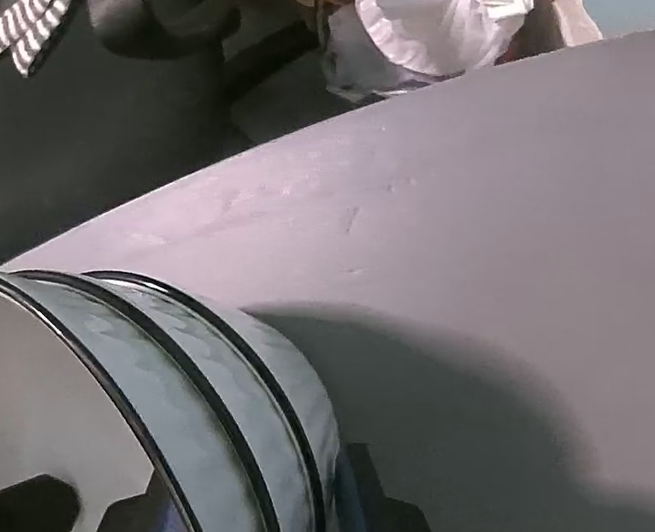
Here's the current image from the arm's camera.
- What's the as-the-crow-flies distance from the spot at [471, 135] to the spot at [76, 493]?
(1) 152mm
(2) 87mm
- 1
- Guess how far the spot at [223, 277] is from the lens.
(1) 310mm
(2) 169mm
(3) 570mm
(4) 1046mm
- 2
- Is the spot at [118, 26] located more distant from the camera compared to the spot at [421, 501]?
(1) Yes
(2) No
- 1
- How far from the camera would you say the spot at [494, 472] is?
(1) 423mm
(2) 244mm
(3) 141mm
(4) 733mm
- 3
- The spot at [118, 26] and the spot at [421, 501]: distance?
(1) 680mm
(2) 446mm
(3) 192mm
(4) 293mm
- 4
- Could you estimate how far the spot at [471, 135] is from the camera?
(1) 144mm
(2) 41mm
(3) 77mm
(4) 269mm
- 1
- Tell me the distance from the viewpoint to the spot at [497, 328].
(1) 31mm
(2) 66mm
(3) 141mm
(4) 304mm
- 3
